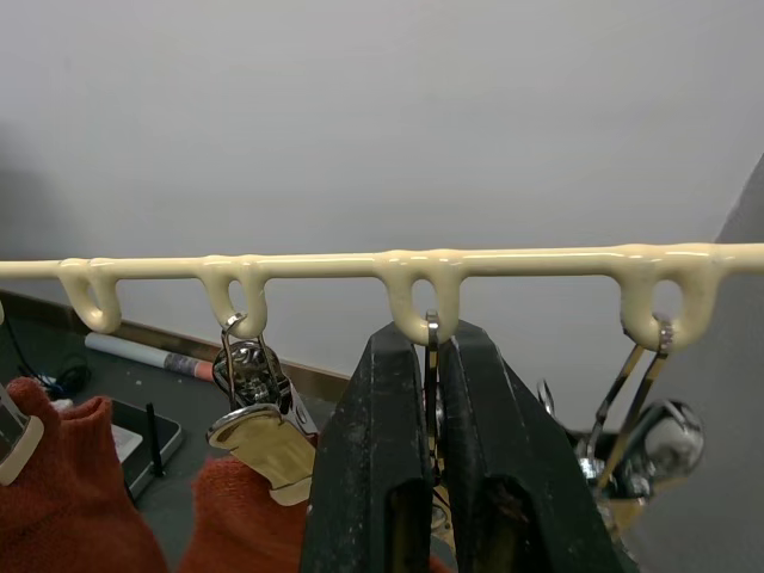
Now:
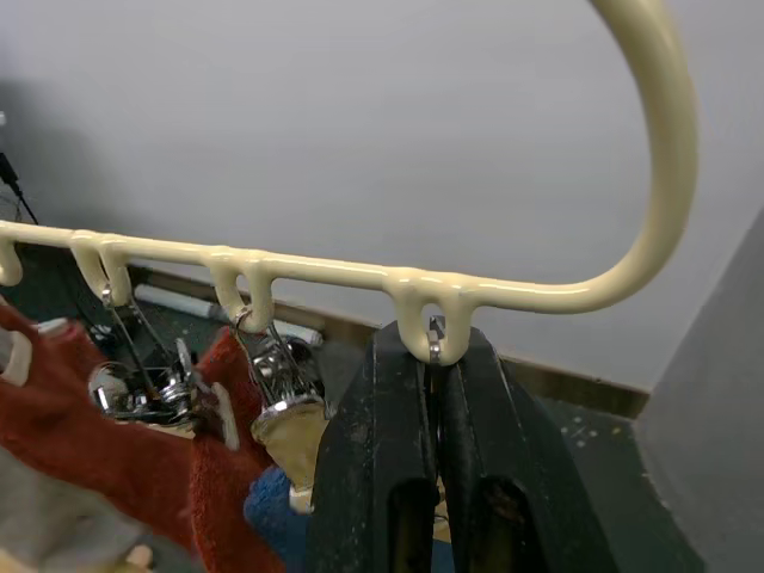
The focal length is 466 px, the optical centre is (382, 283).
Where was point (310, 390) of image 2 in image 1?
on the gripper
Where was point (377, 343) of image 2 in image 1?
on the gripper
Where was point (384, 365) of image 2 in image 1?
on the gripper
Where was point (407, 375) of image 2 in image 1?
on the gripper
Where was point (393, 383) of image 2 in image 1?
on the gripper
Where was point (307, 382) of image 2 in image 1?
on the gripper
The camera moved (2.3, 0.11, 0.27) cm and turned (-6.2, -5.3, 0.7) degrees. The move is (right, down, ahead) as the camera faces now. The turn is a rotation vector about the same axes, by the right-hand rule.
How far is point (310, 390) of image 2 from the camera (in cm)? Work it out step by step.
Same point in image 1: it moves with the camera, so can't triangulate
Estimated depth ≈ 11.1 cm
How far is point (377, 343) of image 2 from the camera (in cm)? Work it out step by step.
Same point in image 1: it moves with the camera, so can't triangulate
Estimated depth ≈ 8.3 cm
